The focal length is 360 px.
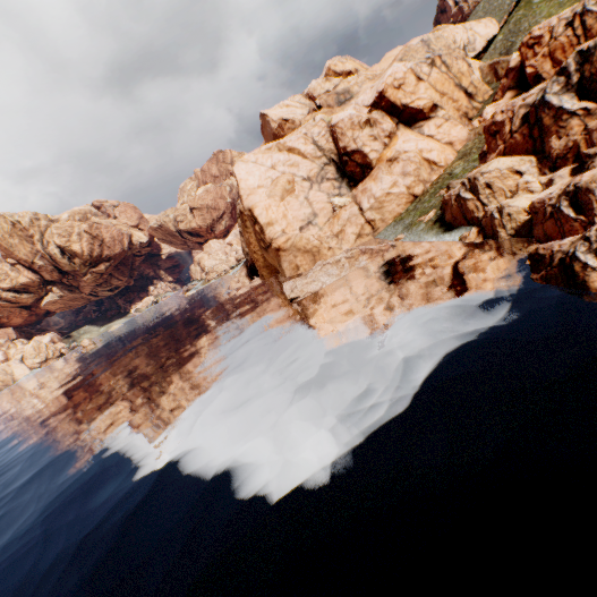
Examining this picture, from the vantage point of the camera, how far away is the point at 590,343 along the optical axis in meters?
12.3

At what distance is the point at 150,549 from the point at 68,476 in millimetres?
14186

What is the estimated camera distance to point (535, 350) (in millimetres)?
13397

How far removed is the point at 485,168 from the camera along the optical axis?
29.1 m

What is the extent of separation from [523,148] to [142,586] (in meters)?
35.0

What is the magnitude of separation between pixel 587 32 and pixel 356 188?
1289 inches

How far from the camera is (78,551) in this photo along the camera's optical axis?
15.8 m

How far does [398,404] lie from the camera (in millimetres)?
14400

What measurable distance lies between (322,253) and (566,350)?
38754 millimetres

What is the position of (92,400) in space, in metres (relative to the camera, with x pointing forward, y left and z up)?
(40.87, 22.89, -11.38)

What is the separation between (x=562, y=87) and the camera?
2526 cm

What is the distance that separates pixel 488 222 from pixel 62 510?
32.7m

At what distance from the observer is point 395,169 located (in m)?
51.8

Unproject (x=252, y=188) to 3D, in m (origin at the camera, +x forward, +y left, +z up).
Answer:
(57.47, 7.22, 17.29)

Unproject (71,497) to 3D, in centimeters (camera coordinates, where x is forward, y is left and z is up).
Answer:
(2085, 1284, -1135)

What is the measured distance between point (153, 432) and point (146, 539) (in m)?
10.4

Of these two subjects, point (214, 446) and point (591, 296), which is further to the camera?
point (214, 446)

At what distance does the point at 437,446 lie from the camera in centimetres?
1148

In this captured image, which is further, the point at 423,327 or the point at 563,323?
the point at 423,327

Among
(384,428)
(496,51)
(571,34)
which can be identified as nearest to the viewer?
(384,428)

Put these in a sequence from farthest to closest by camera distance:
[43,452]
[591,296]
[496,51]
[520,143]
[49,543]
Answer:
[496,51]
[43,452]
[520,143]
[49,543]
[591,296]

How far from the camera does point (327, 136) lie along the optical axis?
200 ft

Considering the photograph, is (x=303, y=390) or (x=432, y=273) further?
(x=432, y=273)
